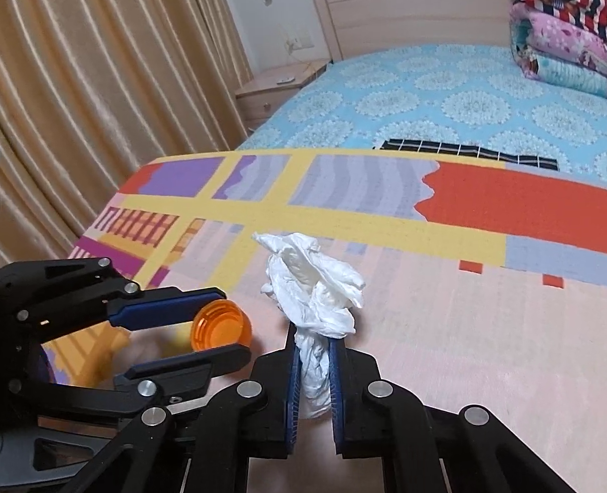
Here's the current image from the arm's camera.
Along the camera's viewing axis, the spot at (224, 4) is 55.7 inches out.
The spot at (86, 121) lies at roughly 40.0 inches from the camera.
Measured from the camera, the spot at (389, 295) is 6.3 inches away.
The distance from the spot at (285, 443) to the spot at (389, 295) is 4.3 inches.
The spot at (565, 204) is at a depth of 5.9 inches.
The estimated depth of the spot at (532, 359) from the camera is 4.2 inches.
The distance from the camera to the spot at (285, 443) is 2.5 inches.
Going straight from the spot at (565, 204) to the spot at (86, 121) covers 59.6 inches.
